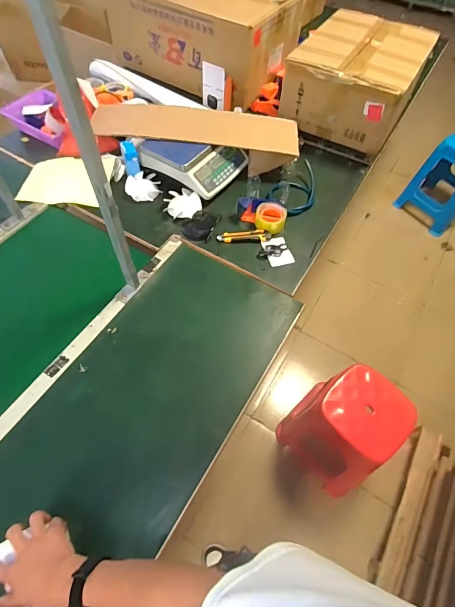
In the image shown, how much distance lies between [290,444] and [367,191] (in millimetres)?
1540

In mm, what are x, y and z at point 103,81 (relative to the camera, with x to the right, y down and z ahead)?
(-476, -850, 1306)

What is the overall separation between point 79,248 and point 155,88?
73.8 cm

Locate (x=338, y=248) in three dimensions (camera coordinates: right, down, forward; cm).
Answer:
(59.3, -29.3, 181.9)

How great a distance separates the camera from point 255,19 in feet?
3.700

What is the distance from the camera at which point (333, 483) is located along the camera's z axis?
1219mm

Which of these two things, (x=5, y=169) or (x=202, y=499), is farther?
(x=202, y=499)

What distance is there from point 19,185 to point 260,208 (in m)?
0.759

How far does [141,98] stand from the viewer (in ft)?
4.142

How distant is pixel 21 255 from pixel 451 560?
1.441 meters

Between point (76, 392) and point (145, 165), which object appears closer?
point (76, 392)

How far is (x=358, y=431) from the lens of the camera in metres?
1.046

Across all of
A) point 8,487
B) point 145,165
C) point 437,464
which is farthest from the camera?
point 437,464

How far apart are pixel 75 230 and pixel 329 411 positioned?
99.9 centimetres

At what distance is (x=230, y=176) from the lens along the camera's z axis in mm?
1085

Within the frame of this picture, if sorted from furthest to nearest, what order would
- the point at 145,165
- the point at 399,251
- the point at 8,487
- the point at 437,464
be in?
the point at 399,251 → the point at 437,464 → the point at 145,165 → the point at 8,487

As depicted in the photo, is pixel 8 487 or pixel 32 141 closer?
pixel 8 487

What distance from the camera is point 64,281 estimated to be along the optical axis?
44.94 inches

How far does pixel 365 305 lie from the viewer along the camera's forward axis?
171.8 centimetres

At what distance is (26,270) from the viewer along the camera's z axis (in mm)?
1050

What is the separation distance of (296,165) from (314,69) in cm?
27.9

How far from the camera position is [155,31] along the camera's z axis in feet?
4.167

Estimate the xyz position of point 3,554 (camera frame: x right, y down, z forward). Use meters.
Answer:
(-0.335, 0.375, 0.510)
